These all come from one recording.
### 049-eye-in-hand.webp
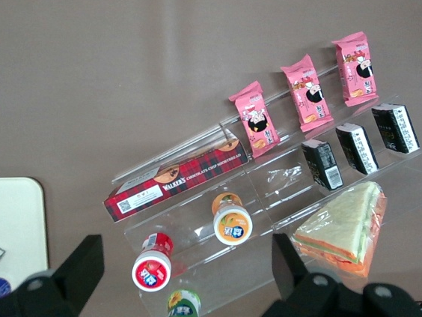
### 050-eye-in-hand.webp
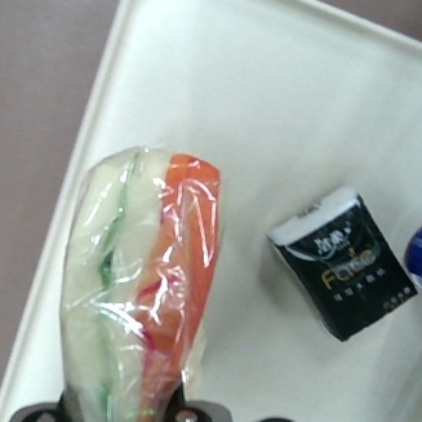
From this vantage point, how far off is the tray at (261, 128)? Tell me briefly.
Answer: Roughly 28.1 centimetres from the viewpoint.
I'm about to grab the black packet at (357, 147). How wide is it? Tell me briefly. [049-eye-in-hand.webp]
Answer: Roughly 4.3 centimetres.
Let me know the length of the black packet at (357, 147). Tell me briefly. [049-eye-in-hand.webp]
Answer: Probably 8.5 centimetres.
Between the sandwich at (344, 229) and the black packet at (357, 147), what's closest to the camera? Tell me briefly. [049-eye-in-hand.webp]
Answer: Closer: the sandwich
